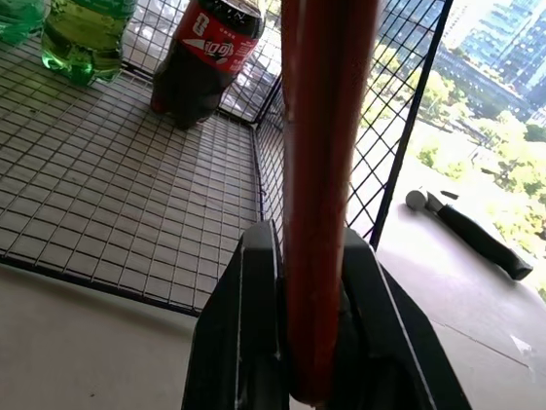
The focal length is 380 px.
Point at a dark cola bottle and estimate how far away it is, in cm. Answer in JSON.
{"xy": [220, 29], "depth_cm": 27.3}
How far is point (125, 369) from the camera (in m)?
0.159
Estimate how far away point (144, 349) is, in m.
0.170
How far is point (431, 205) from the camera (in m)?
0.521
